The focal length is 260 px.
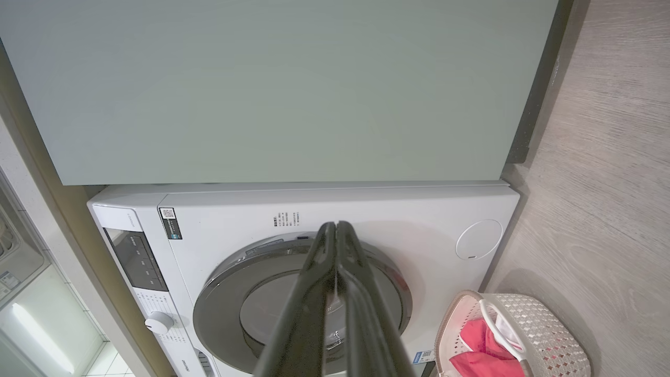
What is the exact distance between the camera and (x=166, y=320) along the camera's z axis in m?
0.594

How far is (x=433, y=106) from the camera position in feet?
1.448

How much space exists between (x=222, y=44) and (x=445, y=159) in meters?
0.419

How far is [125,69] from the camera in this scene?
354 millimetres

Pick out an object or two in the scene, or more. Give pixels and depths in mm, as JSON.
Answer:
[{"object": "machine", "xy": [366, 209], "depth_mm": 506}]

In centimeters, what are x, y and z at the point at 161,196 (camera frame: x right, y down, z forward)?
(-31.8, -2.5, 46.1)

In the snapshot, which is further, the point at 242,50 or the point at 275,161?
the point at 275,161

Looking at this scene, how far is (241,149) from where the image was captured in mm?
433

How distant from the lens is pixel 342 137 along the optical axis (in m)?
0.446

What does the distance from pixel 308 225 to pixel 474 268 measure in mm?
437

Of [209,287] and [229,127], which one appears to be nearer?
[229,127]

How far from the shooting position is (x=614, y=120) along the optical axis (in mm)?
391

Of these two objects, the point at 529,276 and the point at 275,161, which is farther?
the point at 529,276

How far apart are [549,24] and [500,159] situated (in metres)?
0.232

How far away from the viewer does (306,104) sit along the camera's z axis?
41.3 centimetres

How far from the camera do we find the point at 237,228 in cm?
48.9

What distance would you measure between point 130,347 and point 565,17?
1145 mm

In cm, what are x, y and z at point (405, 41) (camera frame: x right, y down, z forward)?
(10.7, -25.9, 38.9)
